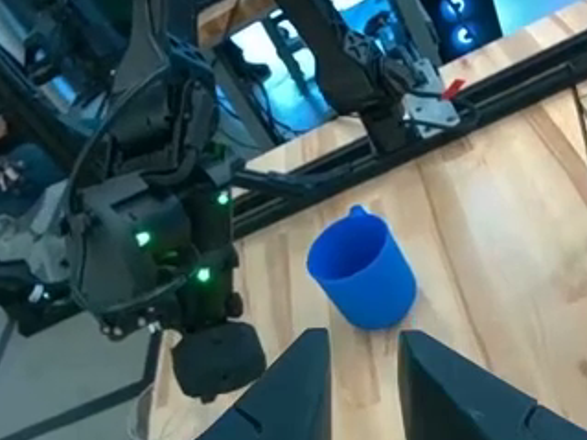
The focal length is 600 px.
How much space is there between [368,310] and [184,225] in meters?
0.221

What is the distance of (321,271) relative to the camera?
0.581 meters

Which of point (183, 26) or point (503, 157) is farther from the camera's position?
point (503, 157)

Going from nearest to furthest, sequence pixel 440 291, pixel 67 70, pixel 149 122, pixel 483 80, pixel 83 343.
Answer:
1. pixel 149 122
2. pixel 440 291
3. pixel 483 80
4. pixel 67 70
5. pixel 83 343

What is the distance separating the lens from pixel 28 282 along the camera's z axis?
902 mm

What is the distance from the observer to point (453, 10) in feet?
6.509

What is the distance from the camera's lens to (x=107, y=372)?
2164mm

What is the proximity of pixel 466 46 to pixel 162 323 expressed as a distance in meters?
1.838

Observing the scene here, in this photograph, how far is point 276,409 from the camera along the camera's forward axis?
0.235ft

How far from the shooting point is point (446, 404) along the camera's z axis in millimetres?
81

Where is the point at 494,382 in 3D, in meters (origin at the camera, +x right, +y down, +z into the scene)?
(0.028, 0.023, 0.082)

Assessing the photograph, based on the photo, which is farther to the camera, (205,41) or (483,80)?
(205,41)

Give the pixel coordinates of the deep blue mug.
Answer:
(361,273)

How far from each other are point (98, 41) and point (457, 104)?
1.440 metres

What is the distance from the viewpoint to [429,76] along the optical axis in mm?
832

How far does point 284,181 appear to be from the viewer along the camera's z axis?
0.793m

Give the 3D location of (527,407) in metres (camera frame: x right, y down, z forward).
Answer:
(0.030, 0.024, 0.074)

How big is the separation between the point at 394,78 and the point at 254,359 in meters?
0.411
